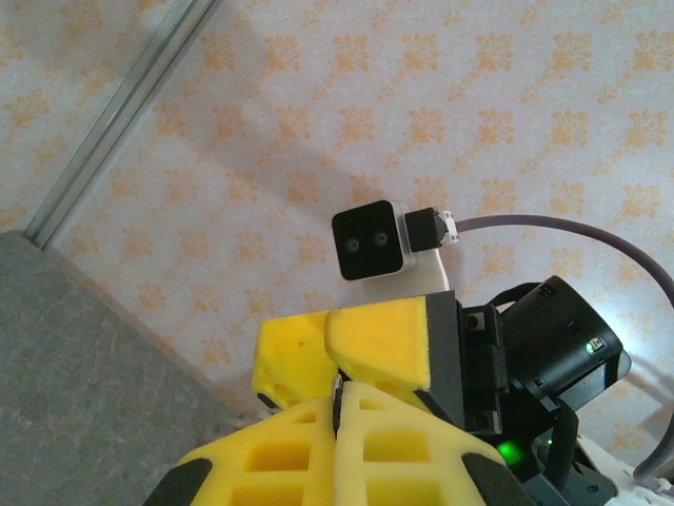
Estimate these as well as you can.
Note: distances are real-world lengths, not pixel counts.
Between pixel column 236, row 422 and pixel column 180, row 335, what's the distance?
~17.2 cm

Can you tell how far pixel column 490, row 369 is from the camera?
~18.5 cm

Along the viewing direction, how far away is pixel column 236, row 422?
~66.5 cm

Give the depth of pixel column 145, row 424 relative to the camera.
~54.3 cm

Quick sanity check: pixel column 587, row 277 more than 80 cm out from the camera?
no

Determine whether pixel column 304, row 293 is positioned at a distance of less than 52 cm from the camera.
no

